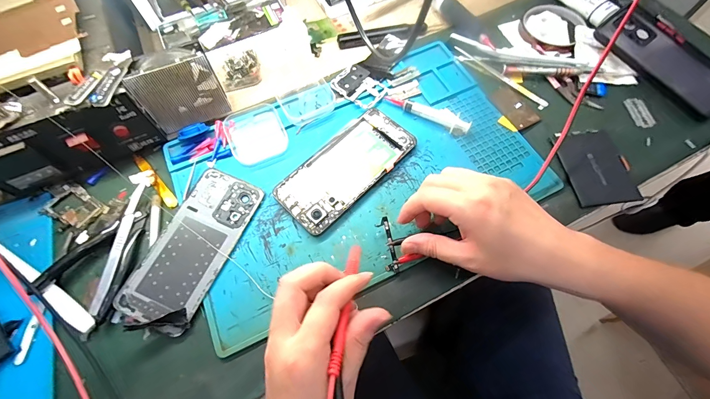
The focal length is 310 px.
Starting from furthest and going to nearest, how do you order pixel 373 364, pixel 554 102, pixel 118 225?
1. pixel 373 364
2. pixel 554 102
3. pixel 118 225

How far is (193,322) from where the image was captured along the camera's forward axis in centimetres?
28.4

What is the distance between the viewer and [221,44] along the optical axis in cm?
43.4

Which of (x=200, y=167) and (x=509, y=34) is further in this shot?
(x=509, y=34)

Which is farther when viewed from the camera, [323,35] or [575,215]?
[323,35]

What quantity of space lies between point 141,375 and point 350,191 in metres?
0.247

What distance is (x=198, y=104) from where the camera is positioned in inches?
14.19

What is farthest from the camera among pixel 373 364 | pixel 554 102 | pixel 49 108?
pixel 373 364

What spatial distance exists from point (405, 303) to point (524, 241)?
11.8cm

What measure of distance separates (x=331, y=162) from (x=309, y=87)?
117 mm

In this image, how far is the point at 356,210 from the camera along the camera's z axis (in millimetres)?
327

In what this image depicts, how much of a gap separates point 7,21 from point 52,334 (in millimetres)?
303

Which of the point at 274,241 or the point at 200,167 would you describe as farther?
the point at 200,167

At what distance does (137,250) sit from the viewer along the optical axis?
1.013 ft

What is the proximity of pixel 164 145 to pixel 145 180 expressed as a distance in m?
0.046

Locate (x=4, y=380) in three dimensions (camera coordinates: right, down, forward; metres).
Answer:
(-0.296, 0.153, 0.264)

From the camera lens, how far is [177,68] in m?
0.321

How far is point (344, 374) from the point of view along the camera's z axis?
0.716ft

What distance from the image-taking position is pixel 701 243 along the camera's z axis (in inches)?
39.57

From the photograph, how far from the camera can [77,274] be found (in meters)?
0.305

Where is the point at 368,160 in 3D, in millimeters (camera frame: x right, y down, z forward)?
(15, -44, 345)

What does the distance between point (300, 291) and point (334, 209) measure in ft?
0.357

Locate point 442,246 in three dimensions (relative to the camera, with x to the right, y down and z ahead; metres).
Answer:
(0.075, 0.041, 0.269)
